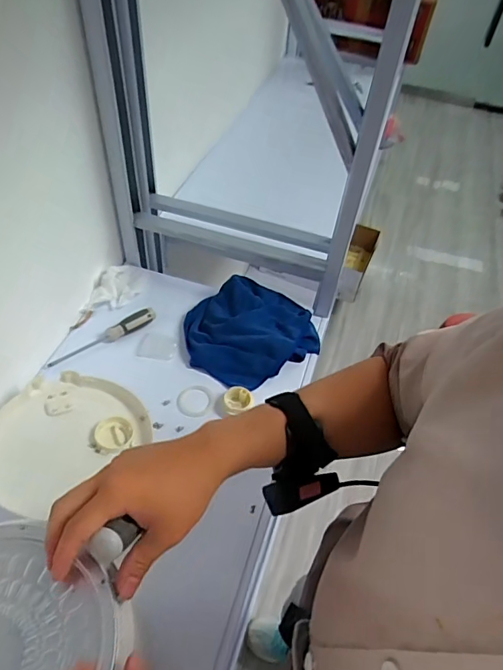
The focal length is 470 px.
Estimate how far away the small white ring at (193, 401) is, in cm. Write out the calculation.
Edges: (176, 401), (211, 401)
Physical span across the line of sight ≈ 5.4 cm
Span in pixels = 211 - 176 = 35 px
Distance = focal length * physical span / span in pixels = 470 * 5.4 / 35 = 72.5 cm
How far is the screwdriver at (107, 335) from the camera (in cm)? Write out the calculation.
Edges: (45, 366), (155, 312)
Physical span across the line of sight ≈ 20.2 cm
Span in pixels = sqrt((155 - 45)^2 + (366 - 312)^2) = 123 px
Distance = focal length * physical span / span in pixels = 470 * 20.2 / 123 = 77.2 cm
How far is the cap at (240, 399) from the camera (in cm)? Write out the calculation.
Edges: (222, 400), (253, 400)
Physical span across the line of sight ≈ 4.7 cm
Span in pixels = 253 - 222 = 31 px
Distance = focal length * physical span / span in pixels = 470 * 4.7 / 31 = 71.3 cm
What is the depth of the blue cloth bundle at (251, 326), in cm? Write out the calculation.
Edges: (183, 336), (319, 336)
Physical span across the line of sight ≈ 22.8 cm
Span in pixels = 319 - 183 = 136 px
Distance = focal length * physical span / span in pixels = 470 * 22.8 / 136 = 78.8 cm
